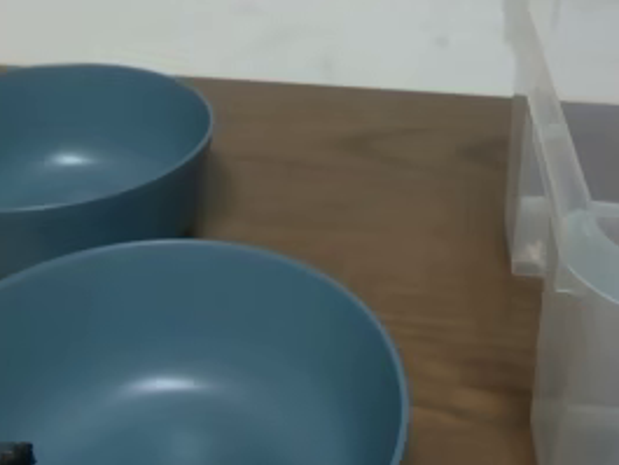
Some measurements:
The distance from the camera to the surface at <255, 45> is 602 mm.
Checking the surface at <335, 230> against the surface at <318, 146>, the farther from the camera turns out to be the surface at <318, 146>.
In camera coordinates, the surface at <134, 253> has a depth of 314 mm.
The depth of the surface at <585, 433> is 230 mm.
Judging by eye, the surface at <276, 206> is 464 mm from the camera.
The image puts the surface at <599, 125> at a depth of 418 mm.
